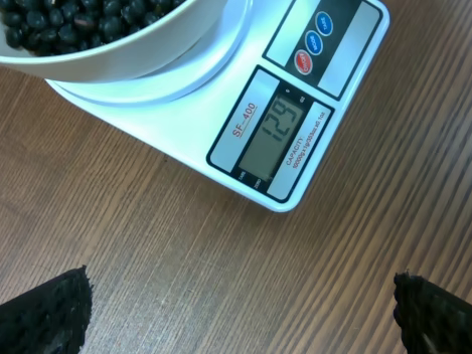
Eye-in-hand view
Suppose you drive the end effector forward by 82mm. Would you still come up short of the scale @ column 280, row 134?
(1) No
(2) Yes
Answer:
2
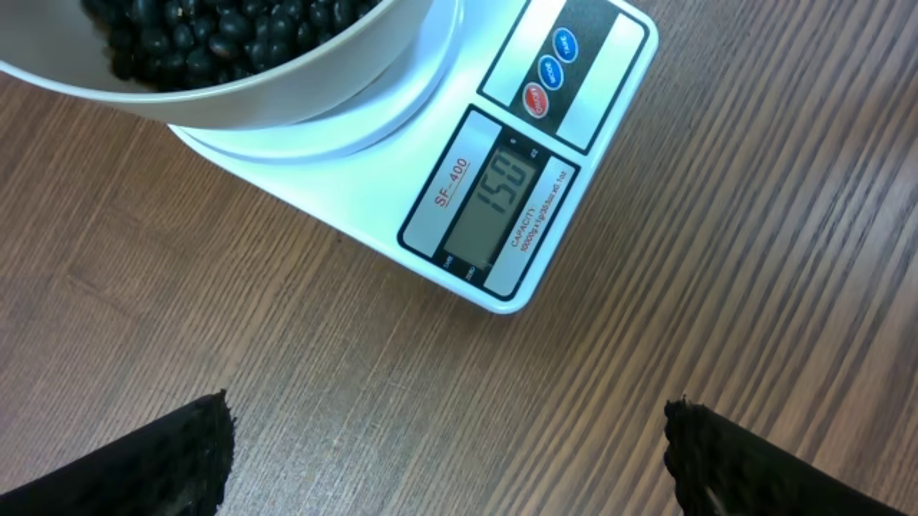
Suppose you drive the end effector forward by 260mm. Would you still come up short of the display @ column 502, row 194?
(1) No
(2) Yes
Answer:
1
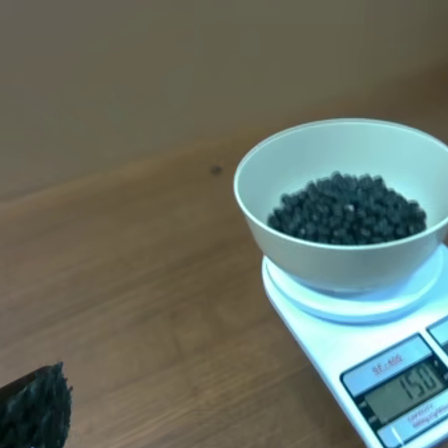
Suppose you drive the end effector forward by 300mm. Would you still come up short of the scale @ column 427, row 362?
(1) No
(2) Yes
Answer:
1
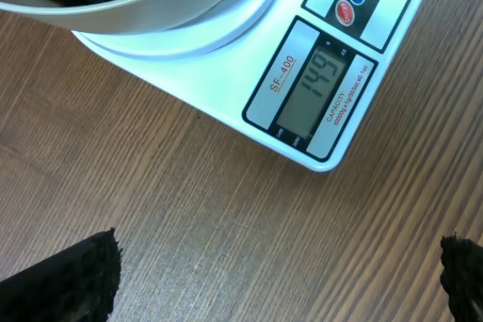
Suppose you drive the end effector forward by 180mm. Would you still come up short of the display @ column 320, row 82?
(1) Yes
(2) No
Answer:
2
